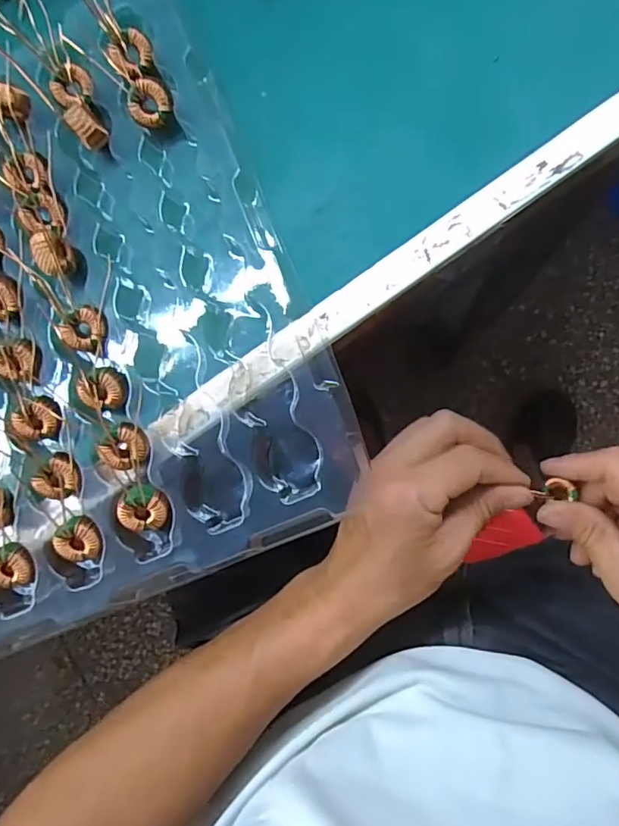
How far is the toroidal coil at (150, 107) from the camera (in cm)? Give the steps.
Edge pixels: (150, 77), (150, 130)
True span: about 2.6 cm
Span in pixels = 130 - 77 = 53 px
Focal length: about 520 px
Distance from the camera = focal length * true span / span in pixels = 520 * 2.6 / 53 = 25.5 cm
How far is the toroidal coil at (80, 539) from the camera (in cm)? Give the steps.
Edge pixels: (50, 540), (102, 540)
True span: about 2.5 cm
Span in pixels = 102 - 50 = 52 px
Distance from the camera = focal length * true span / span in pixels = 520 * 2.5 / 52 = 25.0 cm
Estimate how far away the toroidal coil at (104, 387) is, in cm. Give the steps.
Edge pixels: (74, 390), (128, 390)
True span: about 2.6 cm
Span in pixels = 128 - 74 = 54 px
Distance from the camera = focal length * true span / span in pixels = 520 * 2.6 / 54 = 25.0 cm
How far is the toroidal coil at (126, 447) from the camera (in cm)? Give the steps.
Edge pixels: (96, 447), (150, 447)
True span: about 2.6 cm
Span in pixels = 150 - 96 = 54 px
Distance from the camera = focal length * true span / span in pixels = 520 * 2.6 / 54 = 25.0 cm
